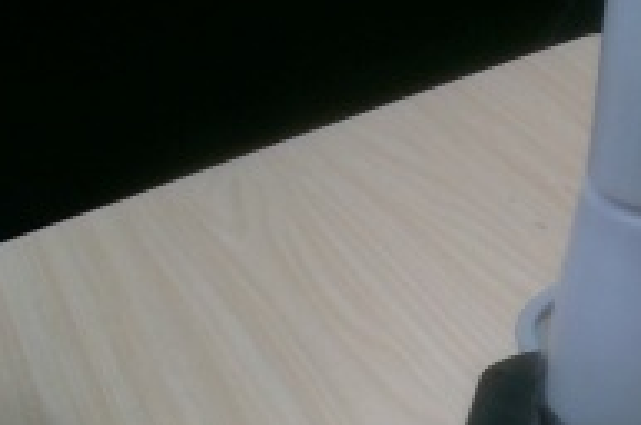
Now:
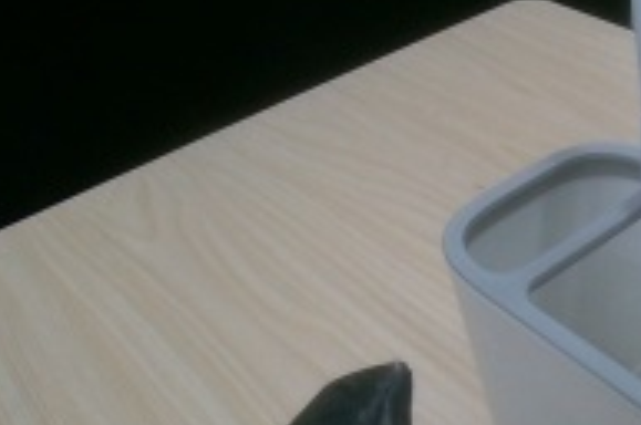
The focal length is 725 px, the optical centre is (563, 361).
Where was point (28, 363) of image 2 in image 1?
[126, 339]
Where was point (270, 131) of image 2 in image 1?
[353, 139]
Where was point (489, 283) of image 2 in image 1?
hidden
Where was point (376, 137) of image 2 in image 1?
[450, 160]
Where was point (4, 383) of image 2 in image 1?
[106, 355]
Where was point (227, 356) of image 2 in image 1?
[301, 358]
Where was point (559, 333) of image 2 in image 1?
out of view
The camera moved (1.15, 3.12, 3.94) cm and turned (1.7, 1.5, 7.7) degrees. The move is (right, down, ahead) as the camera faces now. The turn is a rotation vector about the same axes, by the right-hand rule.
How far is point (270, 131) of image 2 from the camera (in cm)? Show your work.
In image 1: (353, 139)
Lens distortion: small
Without the rotation = (353, 139) rotated by (-1.7, -1.5, -7.7) degrees = (308, 192)
Parallax in y = 192 - 131 = 61 px
Pixels from centre = 192 - 361 = -169 px
Depth = (focal length * move down - pixels from centre * move ahead) / parallax = (725 * 3.12 - (-169) * 3.94) / 61 = (2262 - (-665.86)) / 61 = 2927.86 / 61 = 48.0 cm
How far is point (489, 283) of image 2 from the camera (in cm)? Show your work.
In image 1: hidden, so can't triangulate
Depth by eye ≈ 18.9 cm
